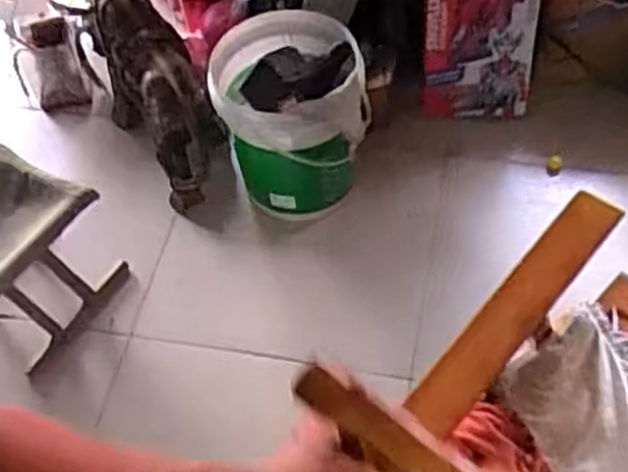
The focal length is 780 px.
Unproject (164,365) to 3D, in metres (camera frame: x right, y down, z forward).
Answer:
(-0.309, 0.268, 1.623)

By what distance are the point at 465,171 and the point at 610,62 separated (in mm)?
411

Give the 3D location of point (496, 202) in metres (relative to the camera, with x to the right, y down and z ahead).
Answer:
(0.430, -0.079, 1.840)

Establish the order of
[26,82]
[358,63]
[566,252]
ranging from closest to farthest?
[566,252] → [358,63] → [26,82]

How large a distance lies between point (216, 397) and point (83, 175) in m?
0.675

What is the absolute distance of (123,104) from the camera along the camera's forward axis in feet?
6.198

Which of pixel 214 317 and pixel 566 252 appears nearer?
pixel 566 252

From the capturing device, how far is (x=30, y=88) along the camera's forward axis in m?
1.917

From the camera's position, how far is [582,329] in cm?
109.1

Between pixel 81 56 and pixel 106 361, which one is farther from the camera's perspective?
pixel 81 56

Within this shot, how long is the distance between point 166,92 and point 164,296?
45.1 centimetres

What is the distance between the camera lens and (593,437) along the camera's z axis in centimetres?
105.9

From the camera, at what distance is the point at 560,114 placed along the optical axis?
6.022 feet

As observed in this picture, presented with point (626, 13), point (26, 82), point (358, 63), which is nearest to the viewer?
point (358, 63)

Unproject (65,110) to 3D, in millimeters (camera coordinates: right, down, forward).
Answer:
(-612, -308, 1957)

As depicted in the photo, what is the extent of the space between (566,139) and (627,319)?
734 mm

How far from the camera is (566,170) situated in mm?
1822

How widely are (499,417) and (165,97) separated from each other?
1071 mm

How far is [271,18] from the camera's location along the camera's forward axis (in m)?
1.597

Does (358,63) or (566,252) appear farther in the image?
(358,63)

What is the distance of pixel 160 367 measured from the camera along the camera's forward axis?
162.1 centimetres

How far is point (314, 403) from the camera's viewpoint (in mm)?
460

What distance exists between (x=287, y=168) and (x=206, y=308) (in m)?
0.345
